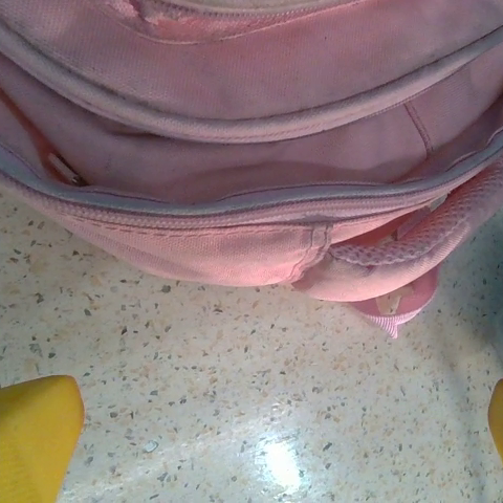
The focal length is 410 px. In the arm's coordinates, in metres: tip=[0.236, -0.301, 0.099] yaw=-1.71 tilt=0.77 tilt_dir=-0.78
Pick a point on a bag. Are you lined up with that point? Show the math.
Bag: pixel (258, 157)
Where the gripper would land, going straight down: (178, 354)
Offset right in the picture ~ 0.009 m
Offset up in the picture ~ 0.070 m
Picture right, in the arm's axes = (cos(yaw), sin(yaw)) = (cos(-1.71), sin(-1.71)) = (-0.139, -0.990)
Picture up, in the arm's axes = (-sin(yaw), cos(yaw)) = (0.990, -0.139)
Move = offset right * picture right + offset up * picture up = 0.009 * (-0.139, -0.990) + 0.070 * (0.990, -0.139) = (0.068, -0.019) m
Goal = tip + move = (0.236, -0.301) + (0.068, -0.019) = (0.304, -0.320) m
Distance to move = sqrt(0.068**2 + (-0.019)**2) = 0.071 m
Lined up (within 0.02 m)? 0.071 >= 0.02, so no
